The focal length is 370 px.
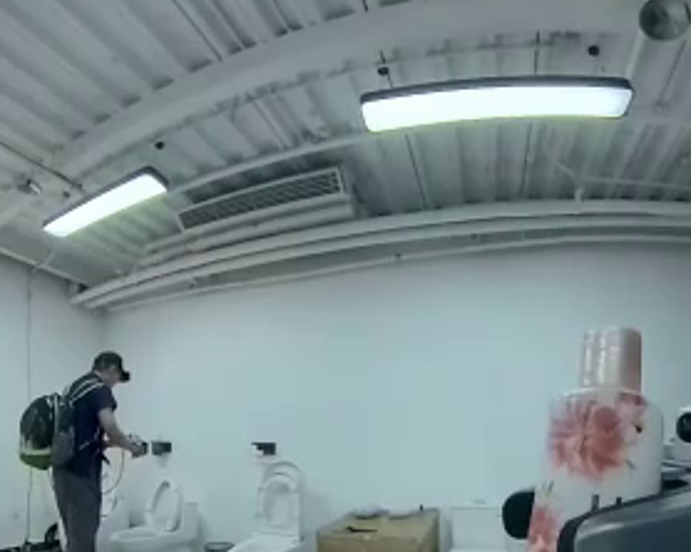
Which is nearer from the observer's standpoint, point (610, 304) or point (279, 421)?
point (610, 304)

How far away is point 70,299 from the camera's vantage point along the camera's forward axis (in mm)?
3572

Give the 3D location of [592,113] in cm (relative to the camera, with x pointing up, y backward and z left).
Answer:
(82.3, -159.3, -109.9)

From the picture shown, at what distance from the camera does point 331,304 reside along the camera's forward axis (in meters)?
3.039

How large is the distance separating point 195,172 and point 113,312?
2.249 metres

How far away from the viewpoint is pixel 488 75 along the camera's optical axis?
74.99 inches

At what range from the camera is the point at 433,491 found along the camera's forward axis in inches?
88.56

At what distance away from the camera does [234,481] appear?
107.77 inches

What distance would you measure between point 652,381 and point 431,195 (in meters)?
2.095

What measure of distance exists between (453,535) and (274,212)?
2447 millimetres

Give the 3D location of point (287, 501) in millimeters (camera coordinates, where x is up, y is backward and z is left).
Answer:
(-1558, -2311, 444)

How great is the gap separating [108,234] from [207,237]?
112.7 cm

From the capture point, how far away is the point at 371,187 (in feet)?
9.298

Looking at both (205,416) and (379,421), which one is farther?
(205,416)

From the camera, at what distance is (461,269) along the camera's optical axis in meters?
2.821

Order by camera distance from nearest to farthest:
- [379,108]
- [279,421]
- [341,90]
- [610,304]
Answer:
1. [379,108]
2. [341,90]
3. [610,304]
4. [279,421]

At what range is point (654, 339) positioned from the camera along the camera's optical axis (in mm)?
2209

